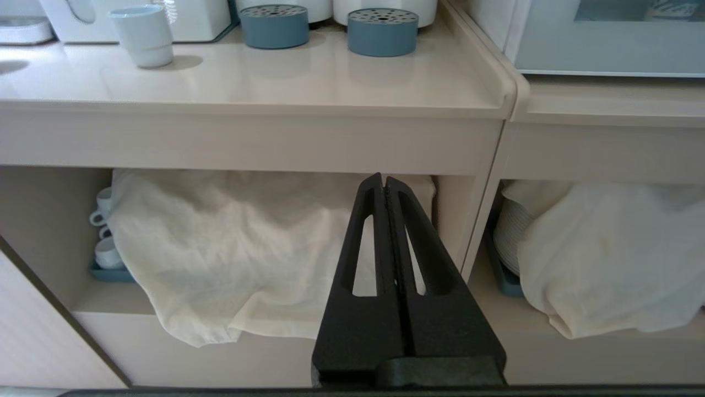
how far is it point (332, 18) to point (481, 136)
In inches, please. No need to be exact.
about 19 in
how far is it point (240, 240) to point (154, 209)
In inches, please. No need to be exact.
about 8 in
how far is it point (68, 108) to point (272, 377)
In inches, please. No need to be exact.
about 31 in
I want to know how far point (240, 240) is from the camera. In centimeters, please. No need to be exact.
about 75 cm
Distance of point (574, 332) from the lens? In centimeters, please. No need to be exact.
about 73 cm
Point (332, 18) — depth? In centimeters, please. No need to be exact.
about 76 cm
